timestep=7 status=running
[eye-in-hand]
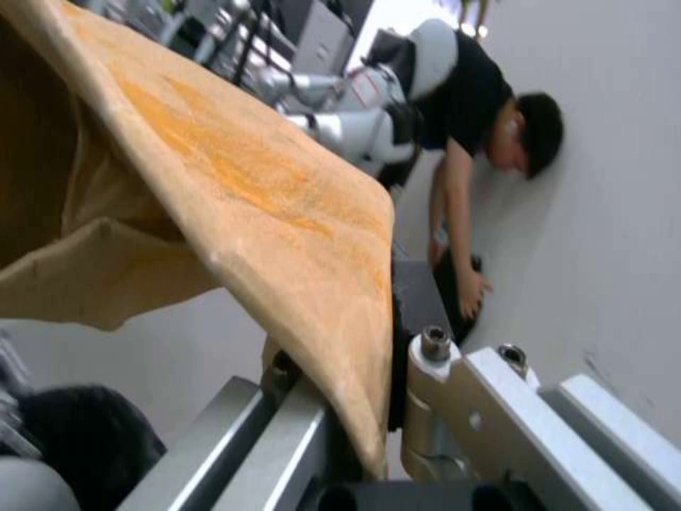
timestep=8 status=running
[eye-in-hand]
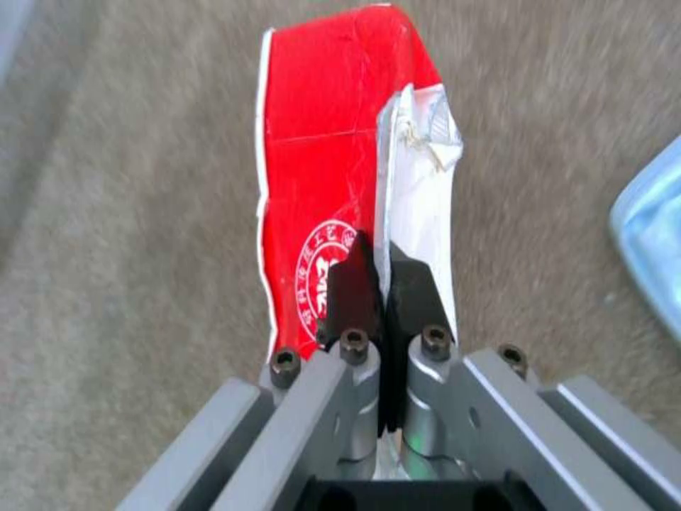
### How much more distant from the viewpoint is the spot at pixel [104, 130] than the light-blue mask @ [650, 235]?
Around 0.167 metres

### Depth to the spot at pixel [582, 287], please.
Around 0.203 metres

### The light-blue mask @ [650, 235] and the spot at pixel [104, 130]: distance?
Around 0.445 metres

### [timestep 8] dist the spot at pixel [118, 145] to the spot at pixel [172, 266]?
Around 0.120 metres

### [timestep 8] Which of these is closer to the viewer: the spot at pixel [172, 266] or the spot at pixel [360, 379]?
The spot at pixel [360, 379]

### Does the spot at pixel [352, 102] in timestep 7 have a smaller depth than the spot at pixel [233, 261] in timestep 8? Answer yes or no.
No

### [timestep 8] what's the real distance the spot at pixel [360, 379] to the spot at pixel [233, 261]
Around 0.222 metres

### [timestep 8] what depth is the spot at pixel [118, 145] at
Around 0.341 metres

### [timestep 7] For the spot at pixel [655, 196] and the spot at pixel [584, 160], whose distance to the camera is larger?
The spot at pixel [584, 160]

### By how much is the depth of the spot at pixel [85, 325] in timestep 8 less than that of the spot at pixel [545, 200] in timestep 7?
0.979 metres

